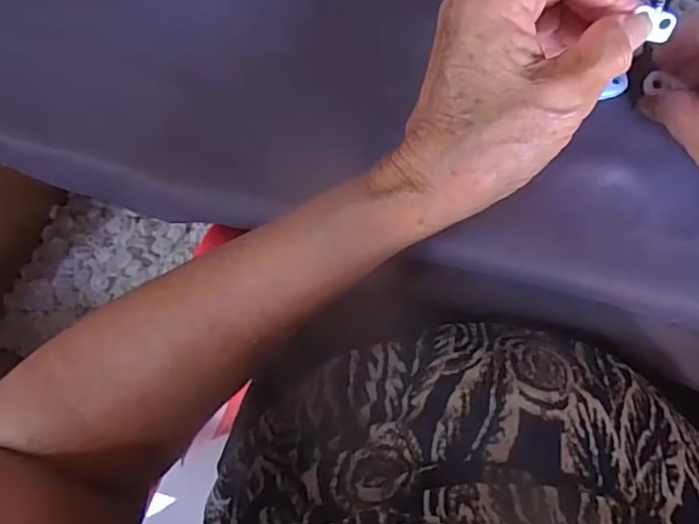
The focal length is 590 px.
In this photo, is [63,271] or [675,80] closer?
[675,80]

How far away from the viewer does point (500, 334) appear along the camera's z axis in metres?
0.33

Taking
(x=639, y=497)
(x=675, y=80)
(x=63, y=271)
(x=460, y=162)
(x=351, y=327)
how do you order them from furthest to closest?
(x=63, y=271)
(x=351, y=327)
(x=675, y=80)
(x=639, y=497)
(x=460, y=162)

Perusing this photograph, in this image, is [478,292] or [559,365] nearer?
[559,365]

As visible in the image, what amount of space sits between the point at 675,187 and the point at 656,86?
0.05m

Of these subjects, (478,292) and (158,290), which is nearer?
(158,290)

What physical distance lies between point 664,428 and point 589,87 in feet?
0.58

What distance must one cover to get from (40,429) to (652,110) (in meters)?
0.32

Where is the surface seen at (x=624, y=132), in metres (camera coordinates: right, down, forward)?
(0.142, -0.067, 0.289)

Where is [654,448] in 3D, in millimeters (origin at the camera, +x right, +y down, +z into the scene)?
(144, 88, 269)

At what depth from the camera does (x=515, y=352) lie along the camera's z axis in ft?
1.02

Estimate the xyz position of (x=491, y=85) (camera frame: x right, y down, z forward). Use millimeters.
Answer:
(52, -65, 208)

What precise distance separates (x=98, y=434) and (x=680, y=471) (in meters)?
0.26

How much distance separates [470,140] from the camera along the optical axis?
0.691 feet

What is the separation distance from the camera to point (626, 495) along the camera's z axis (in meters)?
0.24

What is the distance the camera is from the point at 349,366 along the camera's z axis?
0.34 m

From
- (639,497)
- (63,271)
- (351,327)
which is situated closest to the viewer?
(639,497)

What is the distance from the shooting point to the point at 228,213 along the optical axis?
33.8 centimetres

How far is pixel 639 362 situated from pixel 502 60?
0.730 ft

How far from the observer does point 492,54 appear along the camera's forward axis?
205 mm

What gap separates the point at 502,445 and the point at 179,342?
0.481 ft

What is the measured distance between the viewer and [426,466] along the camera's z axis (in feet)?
0.87

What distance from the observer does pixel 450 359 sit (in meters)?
0.31
